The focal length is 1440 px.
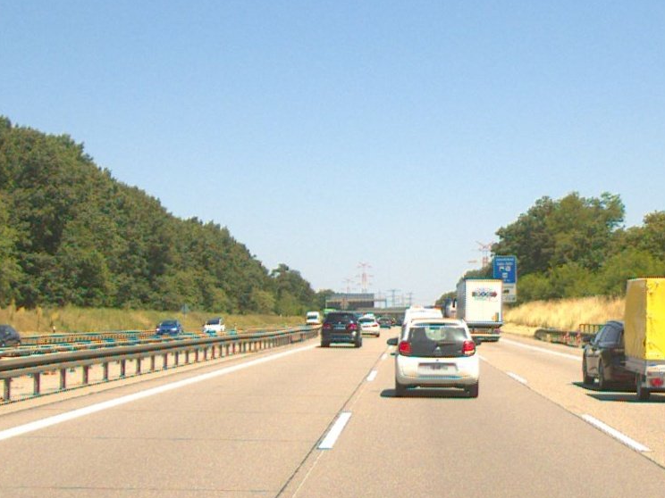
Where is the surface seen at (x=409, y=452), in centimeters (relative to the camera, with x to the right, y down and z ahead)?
(89, 223, 1650)

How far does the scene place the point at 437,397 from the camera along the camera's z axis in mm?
27642

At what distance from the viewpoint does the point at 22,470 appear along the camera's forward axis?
1431 cm

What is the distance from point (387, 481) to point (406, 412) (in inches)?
391

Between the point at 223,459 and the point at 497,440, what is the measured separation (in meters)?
4.01

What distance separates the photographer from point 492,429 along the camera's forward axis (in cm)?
1960

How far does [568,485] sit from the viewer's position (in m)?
13.2

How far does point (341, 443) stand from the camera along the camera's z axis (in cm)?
1784

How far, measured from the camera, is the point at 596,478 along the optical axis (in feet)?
45.6

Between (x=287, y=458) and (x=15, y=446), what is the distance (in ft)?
11.0

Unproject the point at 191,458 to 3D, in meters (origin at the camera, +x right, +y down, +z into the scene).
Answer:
(-1.52, 2.16, 15.69)

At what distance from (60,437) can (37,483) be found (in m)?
5.07

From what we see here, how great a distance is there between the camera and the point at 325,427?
2026 centimetres

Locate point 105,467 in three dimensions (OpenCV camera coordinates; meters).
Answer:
(-2.28, 2.10, 14.67)

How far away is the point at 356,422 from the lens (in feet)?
69.8

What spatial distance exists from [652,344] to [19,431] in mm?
11856

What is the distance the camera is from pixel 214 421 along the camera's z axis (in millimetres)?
21091

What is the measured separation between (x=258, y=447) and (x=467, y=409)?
8.21m
